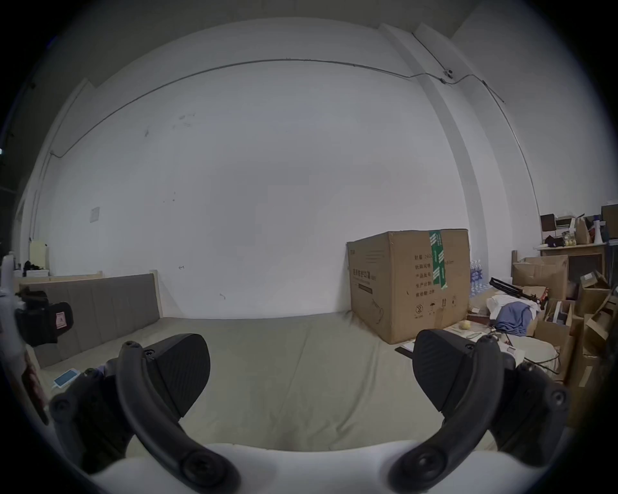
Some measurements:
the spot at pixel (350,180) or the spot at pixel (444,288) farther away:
The spot at pixel (350,180).
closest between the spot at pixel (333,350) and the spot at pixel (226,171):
The spot at pixel (333,350).
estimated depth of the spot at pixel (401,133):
1.5 m.
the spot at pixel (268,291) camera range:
1.2 m.
